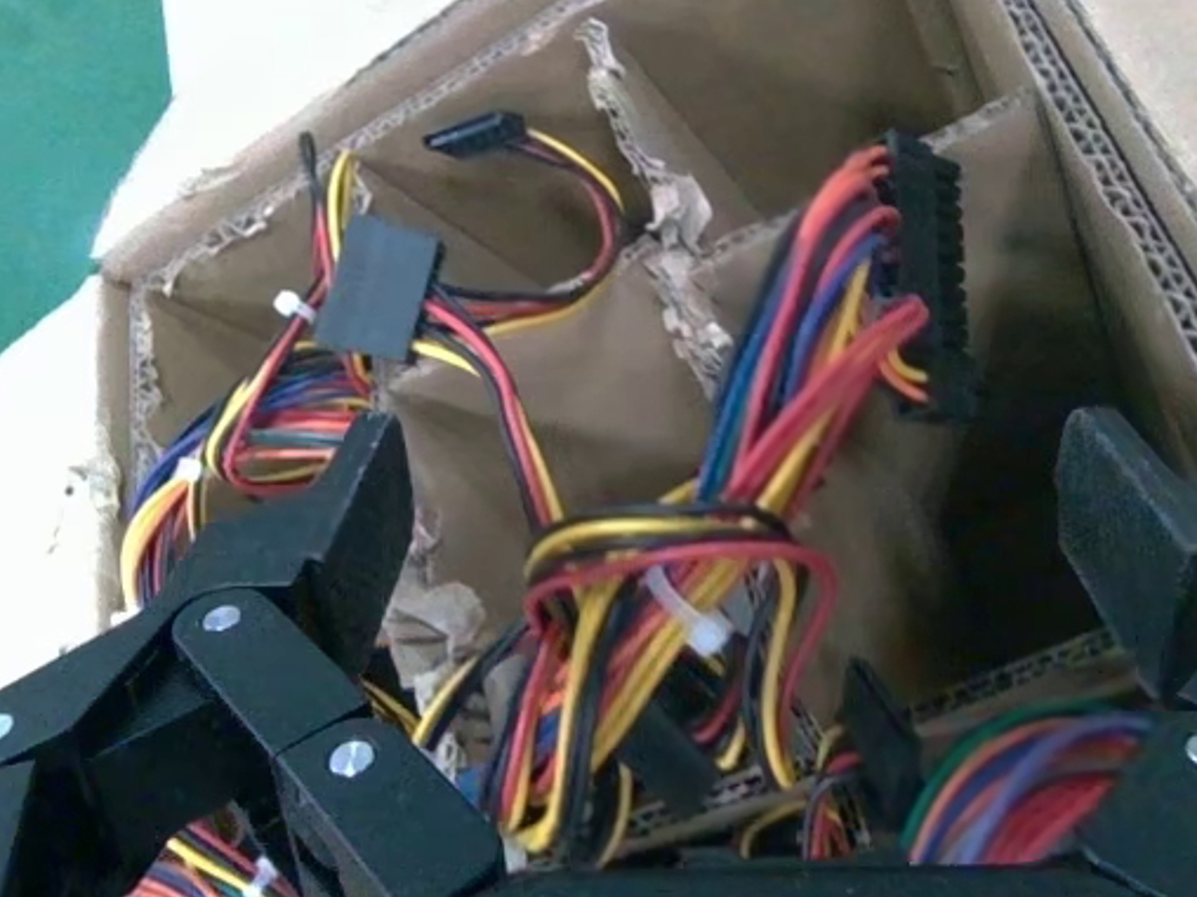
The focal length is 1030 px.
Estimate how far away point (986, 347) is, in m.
0.258
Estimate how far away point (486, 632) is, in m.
0.241
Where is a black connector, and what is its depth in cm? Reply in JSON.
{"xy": [493, 130], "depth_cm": 26.4}
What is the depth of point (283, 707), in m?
0.095
